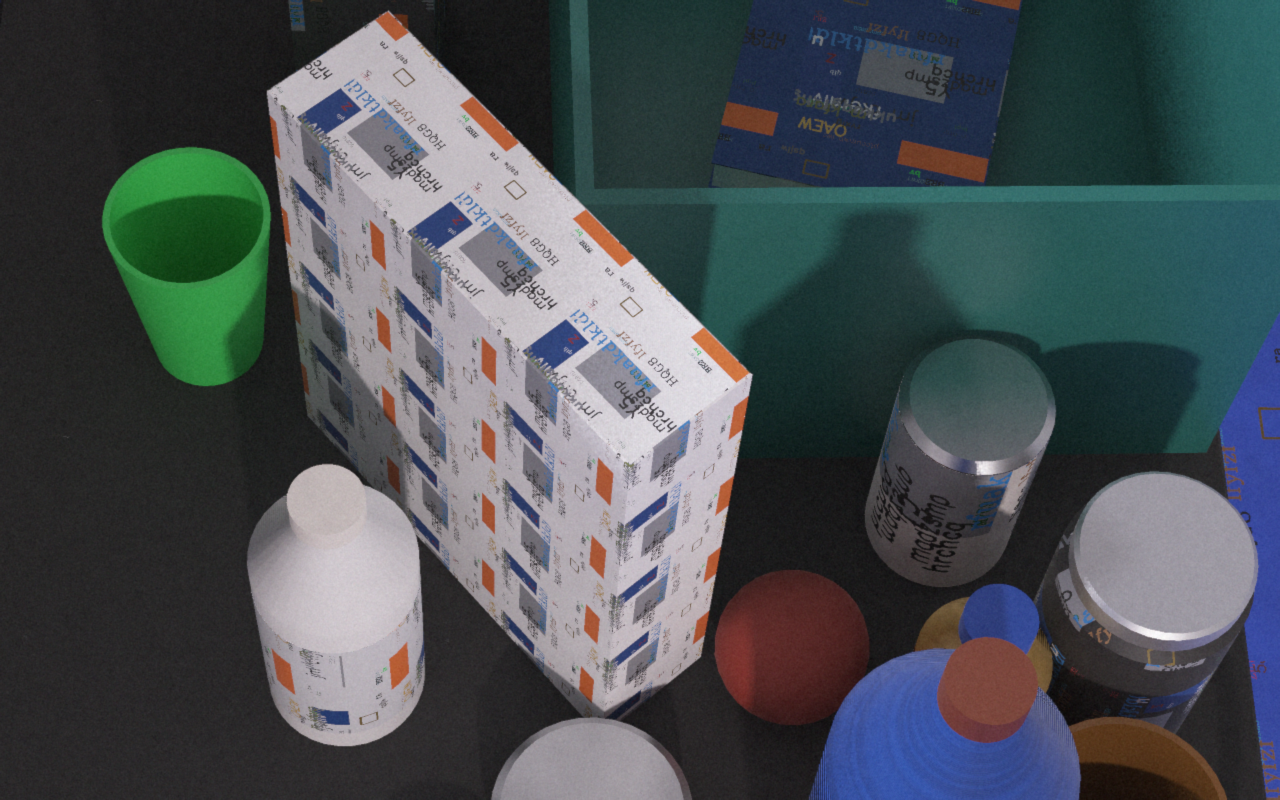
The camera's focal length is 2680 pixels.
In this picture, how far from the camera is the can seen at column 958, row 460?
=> 110.5 cm
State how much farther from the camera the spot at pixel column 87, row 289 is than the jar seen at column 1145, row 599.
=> 21.0 cm
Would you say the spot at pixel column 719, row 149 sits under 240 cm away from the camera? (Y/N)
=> Y
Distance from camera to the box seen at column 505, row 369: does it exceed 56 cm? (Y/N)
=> Y
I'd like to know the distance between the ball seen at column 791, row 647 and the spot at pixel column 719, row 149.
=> 27.6 cm
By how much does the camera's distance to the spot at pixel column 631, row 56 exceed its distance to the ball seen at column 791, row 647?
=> 21.1 cm
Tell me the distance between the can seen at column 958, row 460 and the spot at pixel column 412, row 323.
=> 23.7 cm
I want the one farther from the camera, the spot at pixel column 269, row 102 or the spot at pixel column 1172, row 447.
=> The spot at pixel column 1172, row 447
